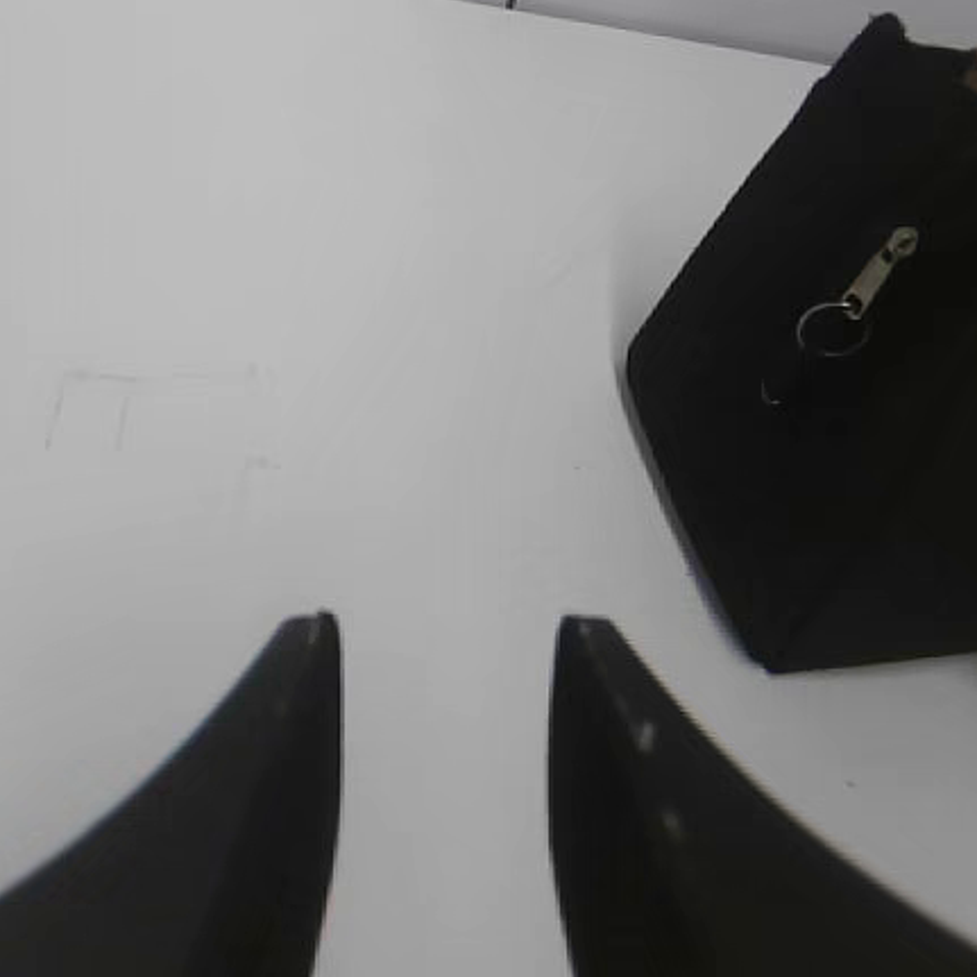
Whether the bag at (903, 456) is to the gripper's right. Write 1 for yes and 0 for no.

1

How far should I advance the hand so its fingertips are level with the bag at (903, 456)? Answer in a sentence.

The forward offset of the bag at (903, 456) from the gripper's fingertips along the tool axis is 222mm.

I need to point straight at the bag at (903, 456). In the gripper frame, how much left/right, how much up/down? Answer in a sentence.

The sideways and vertical offset from the gripper's axis to the bag at (903, 456) is 144mm to the right and 67mm down.

